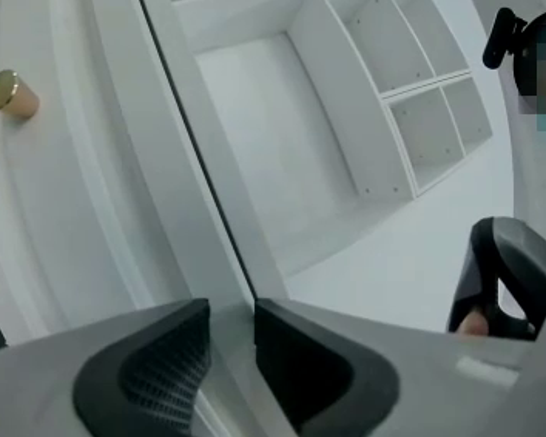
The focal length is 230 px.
The real-world distance between pixel (x=269, y=216) and pixel (x=227, y=101) is approximately 15.4 inches.
From where the picture was taken, pixel (x=372, y=156) is about 26.8 inches away.
Pixel (x=307, y=277) lies at a distance from pixel (x=372, y=156) of about 17.1 inches.
Seen from the camera, pixel (x=330, y=169) lies further off than pixel (x=202, y=28) by about 11.2 inches.
The z-distance from the camera to pixel (x=269, y=216) is 28.7 inches.
The estimated depth of pixel (x=337, y=173) from the camera is 31.4 inches.
The range from the camera to pixel (x=307, y=277) is 31.2 inches.
Pixel (x=227, y=101) is at a depth of 26.0 inches.
